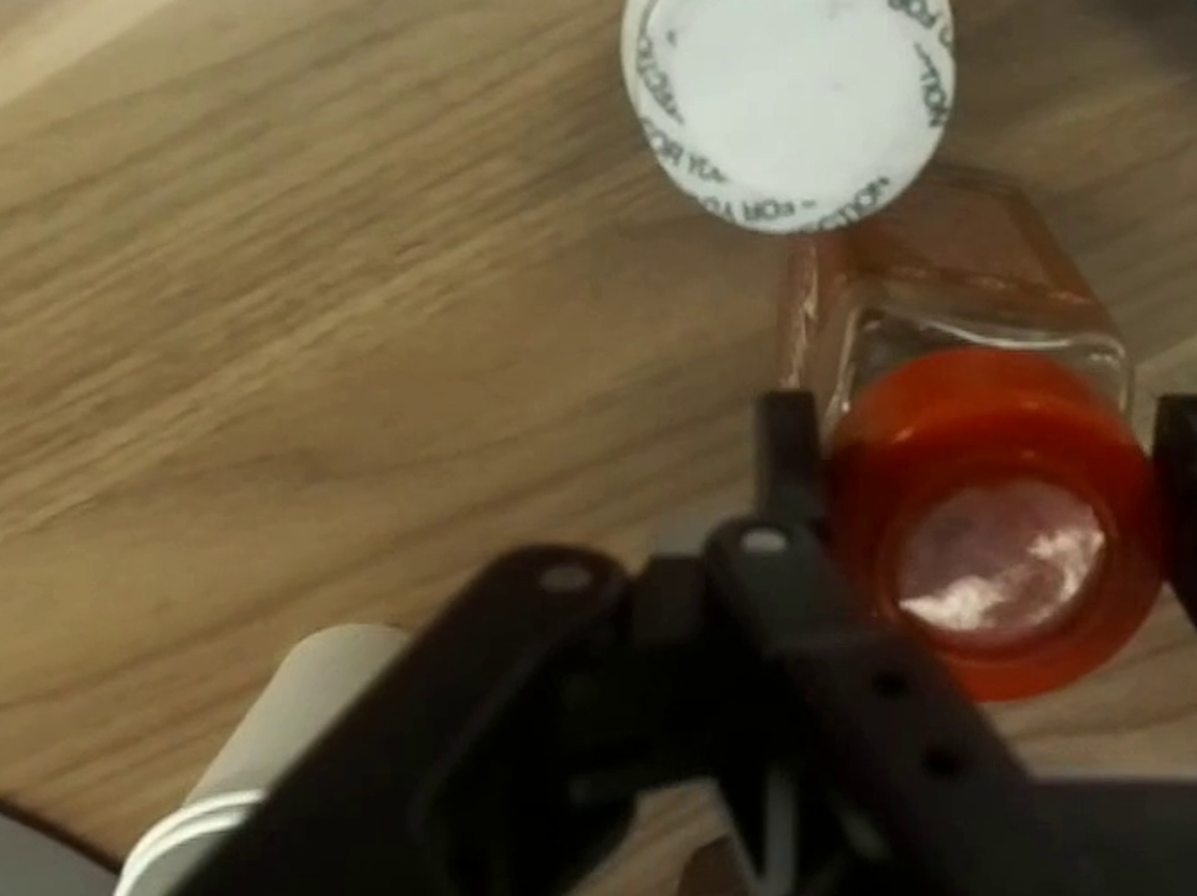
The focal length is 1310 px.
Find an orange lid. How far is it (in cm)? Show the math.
Pixel: (990, 473)
Endpoints: (865, 392), (1132, 633)
Size in pixels = √((1132 − 865)² + (633 − 392)²) = 360 px
Physical size ≈ 4.4 cm
Distance = focal length × physical size ÷ size in pixels = 1310 × 4.4 ÷ 360 = 16.0 cm
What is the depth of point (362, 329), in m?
0.262
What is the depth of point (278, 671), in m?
0.292
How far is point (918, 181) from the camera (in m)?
0.233
